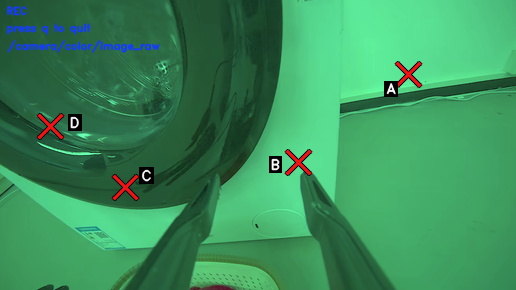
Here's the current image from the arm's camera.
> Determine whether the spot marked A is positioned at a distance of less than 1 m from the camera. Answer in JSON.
{"value": true}
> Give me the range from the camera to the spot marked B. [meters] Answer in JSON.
{"value_m": 0.300}
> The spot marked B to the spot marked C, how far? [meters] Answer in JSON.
{"value_m": 0.262}
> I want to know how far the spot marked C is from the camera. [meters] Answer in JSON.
{"value_m": 0.294}
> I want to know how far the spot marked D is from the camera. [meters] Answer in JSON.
{"value_m": 0.284}
